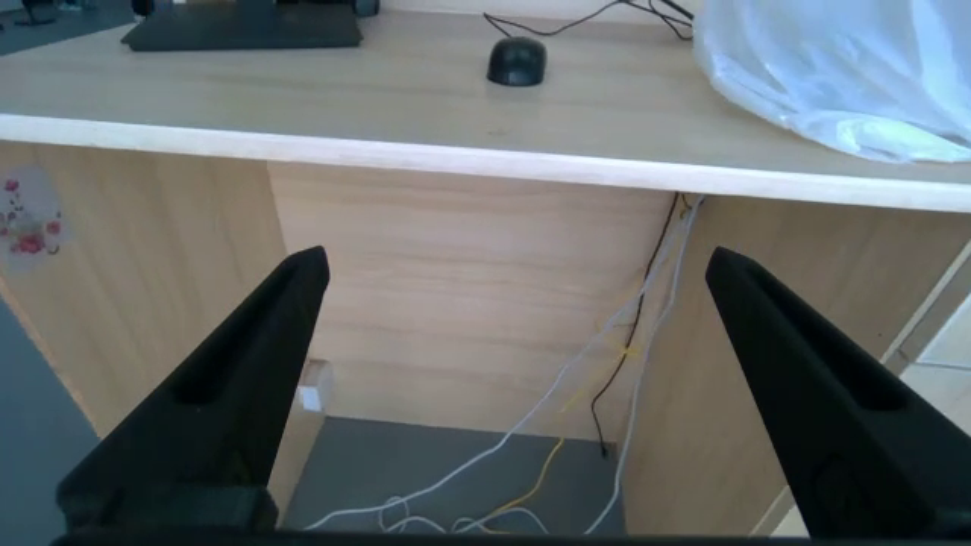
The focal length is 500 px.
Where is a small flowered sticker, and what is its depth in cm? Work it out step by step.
Pixel: (31, 217)
Opposite edges: (35, 166), (35, 264)
Size in the image = 264 - 166 = 98 px
Physical size ≈ 9.3 cm
Distance from the camera = focal length · physical size / size in the image = 500 · 9.3 / 98 = 47.4 cm
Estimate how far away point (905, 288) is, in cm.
38.3
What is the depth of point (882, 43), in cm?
29.0
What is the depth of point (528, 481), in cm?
109.4
